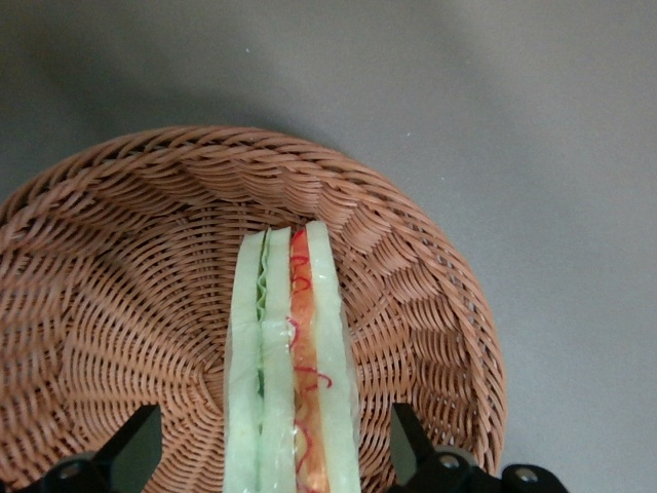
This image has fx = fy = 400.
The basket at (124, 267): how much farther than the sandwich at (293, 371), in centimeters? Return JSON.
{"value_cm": 7.1}
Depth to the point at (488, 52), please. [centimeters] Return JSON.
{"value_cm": 22.9}
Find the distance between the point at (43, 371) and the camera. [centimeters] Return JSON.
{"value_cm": 23.3}
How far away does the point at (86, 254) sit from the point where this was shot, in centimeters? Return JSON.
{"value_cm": 22.2}
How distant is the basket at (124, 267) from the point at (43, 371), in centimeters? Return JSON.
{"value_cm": 7.9}
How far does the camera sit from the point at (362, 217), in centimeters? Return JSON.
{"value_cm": 20.2}
